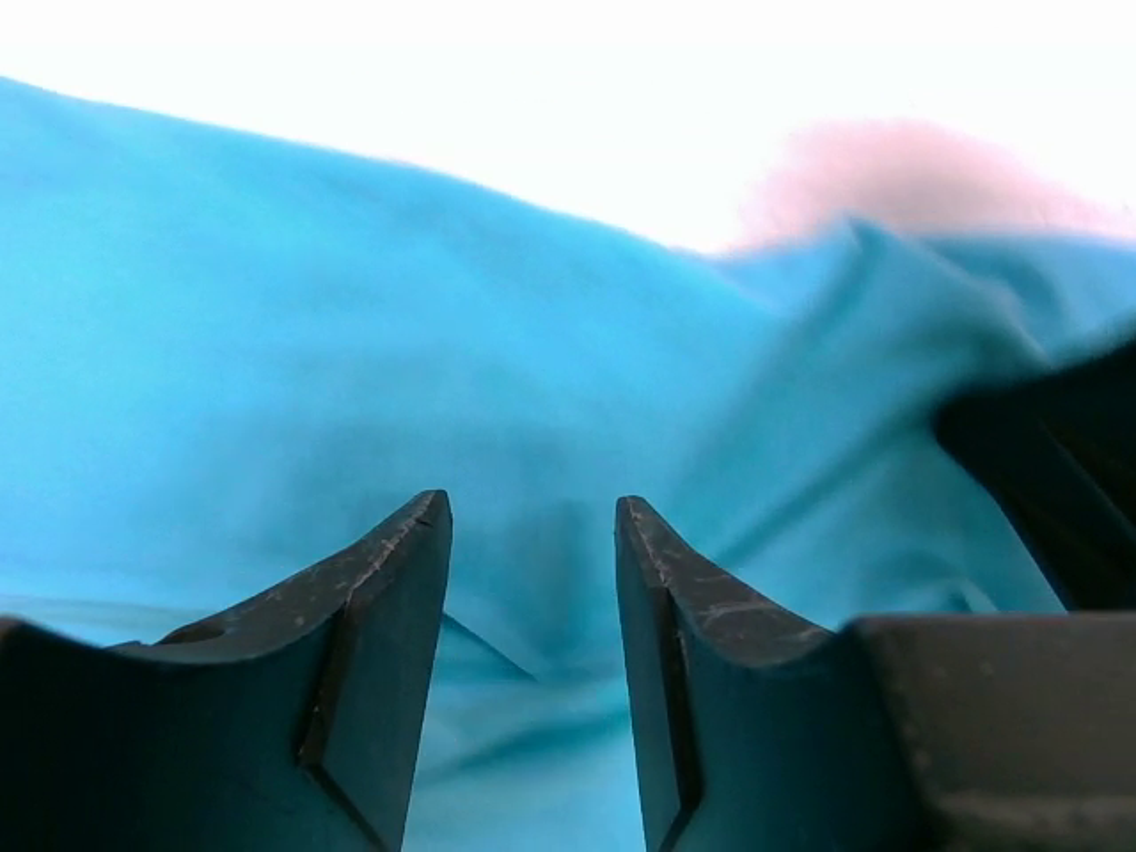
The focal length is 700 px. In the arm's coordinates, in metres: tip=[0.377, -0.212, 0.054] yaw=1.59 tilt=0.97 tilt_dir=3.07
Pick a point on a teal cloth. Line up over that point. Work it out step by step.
Teal cloth: at (267, 338)
Spot straight below the gripper: (527, 510)
Error right in the image ≈ -0.056 m
Error up in the image ≈ 0.037 m
Image right, in the arm's axes = (cos(yaw), sin(yaw)) = (cos(1.59), sin(1.59)) = (-0.019, 1.000)
Image up, in the arm's axes = (-sin(yaw), cos(yaw)) = (-1.000, -0.019)
Move = error right * image right + error up * image up = -0.056 * (-0.019, 1.000) + 0.037 * (-1.000, -0.019) = (-0.036, -0.057) m
New position = tip + move = (0.377, -0.212) + (-0.036, -0.057) = (0.341, -0.269) m
Distance to move = sqrt((-0.036)^2 + (-0.057)^2) = 0.067 m
Lined up before the move (within 0.02 m)? 0.067 >= 0.02, so no
